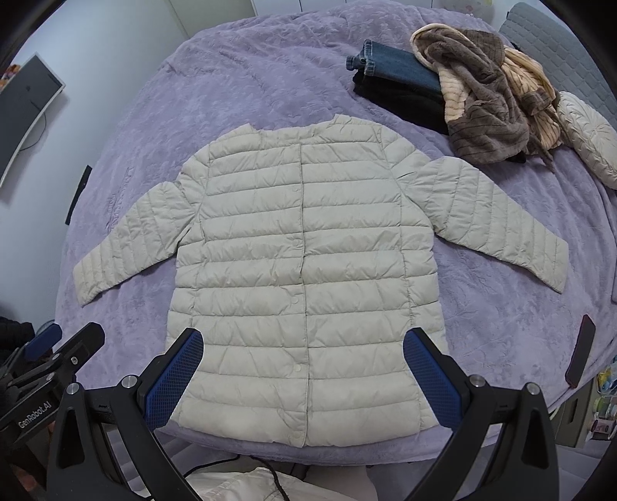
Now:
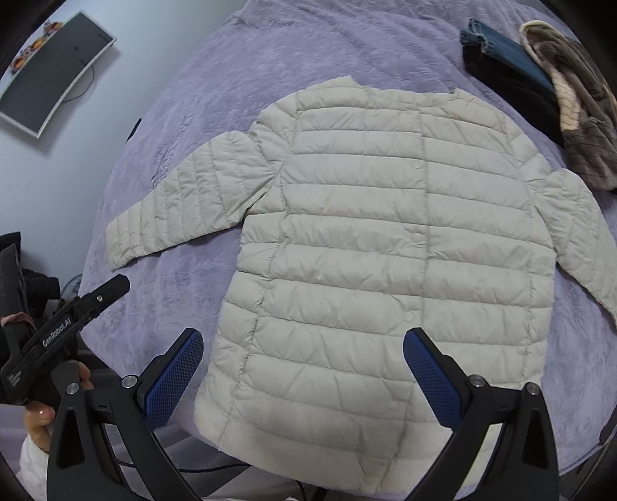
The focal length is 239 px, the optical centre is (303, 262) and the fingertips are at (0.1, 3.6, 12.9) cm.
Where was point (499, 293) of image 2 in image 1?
[369, 271]
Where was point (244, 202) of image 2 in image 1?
[176, 237]
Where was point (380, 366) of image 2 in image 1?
[279, 338]
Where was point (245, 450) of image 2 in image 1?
[196, 420]
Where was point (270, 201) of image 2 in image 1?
[193, 234]
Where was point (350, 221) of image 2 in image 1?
[247, 239]
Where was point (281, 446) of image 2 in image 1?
[221, 410]
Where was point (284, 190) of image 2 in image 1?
[202, 225]
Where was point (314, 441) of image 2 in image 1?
[244, 403]
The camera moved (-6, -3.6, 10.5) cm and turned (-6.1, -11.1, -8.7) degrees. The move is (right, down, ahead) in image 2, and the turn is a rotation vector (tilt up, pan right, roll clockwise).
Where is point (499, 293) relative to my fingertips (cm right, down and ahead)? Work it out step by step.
Match in image 1: (369, 271)
Lens distortion: too large to triangulate
Depth by eye ≈ 18.8 cm
Right of the camera ≈ 20.9 cm
Down from the camera ≈ 3.3 cm
Offset = (right, down, depth) − fingertips = (20.9, 3.3, 18.8) − (0.1, 3.6, 12.9) = (20.8, -0.3, 5.9) cm
Would closing now pinch that exact spot? no
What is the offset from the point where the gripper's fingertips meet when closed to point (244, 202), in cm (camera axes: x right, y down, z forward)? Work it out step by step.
Match in image 1: (176, 237)
Lens distortion: too large to triangulate
Depth by eye ≈ 29.3 cm
Right of the camera ≈ -7.6 cm
Down from the camera ≈ -7.7 cm
Offset = (right, down, depth) − fingertips = (-7.6, -7.7, 29.3) − (0.1, 3.6, 12.9) = (-7.7, -11.3, 16.4) cm
Would closing now pinch that exact spot? no
